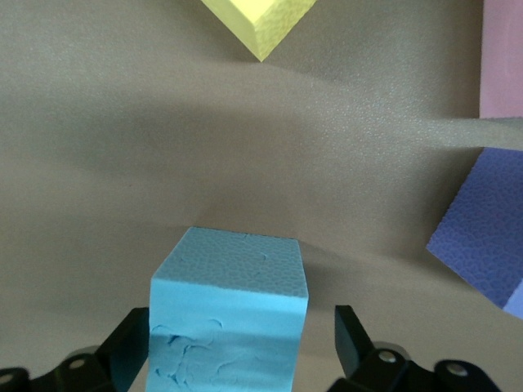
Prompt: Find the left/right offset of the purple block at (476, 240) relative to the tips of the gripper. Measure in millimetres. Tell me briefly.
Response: About 105 mm right.

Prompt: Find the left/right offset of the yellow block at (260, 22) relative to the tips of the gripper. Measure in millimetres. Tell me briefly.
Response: About 9 mm right.

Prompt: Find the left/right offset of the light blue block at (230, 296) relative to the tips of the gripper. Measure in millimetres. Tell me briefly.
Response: About 2 mm left.

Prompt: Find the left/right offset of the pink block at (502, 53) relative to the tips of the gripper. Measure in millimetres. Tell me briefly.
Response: About 113 mm right.

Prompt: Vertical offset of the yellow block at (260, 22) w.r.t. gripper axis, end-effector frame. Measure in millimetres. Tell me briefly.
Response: Offset is 121 mm up.

